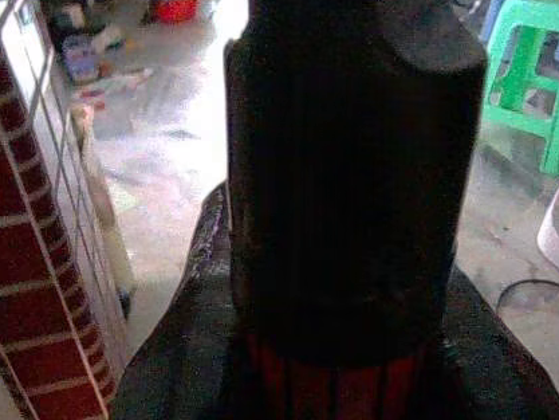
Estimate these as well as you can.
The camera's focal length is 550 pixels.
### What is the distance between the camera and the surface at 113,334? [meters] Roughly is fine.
0.47 m

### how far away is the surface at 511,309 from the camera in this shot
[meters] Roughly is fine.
1.03 m

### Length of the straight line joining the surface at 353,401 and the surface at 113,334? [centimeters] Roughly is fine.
45 cm

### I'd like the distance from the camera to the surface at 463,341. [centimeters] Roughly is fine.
6 cm

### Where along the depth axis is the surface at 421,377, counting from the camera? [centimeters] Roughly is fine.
6 cm

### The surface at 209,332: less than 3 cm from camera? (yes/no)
no

